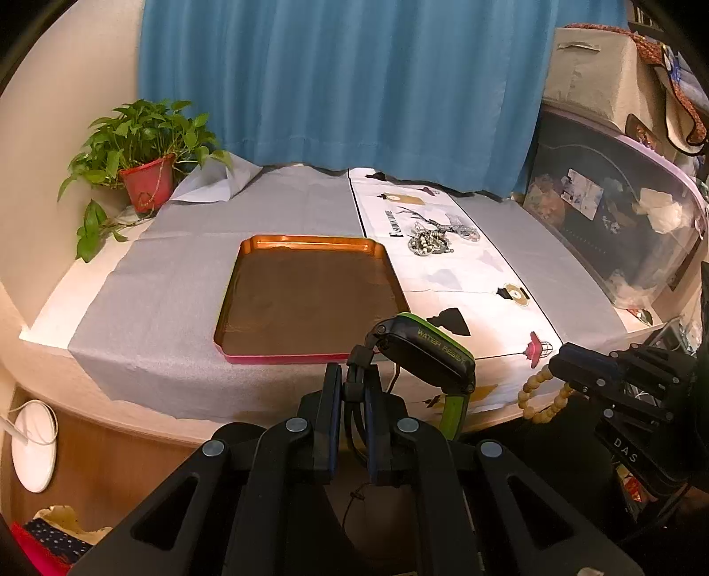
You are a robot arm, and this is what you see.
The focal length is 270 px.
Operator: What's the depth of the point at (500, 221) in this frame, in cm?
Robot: Around 71.4 centimeters
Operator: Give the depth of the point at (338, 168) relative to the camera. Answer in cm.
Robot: Around 74.9 centimeters
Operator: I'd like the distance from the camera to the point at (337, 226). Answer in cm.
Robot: Around 54.6 centimeters
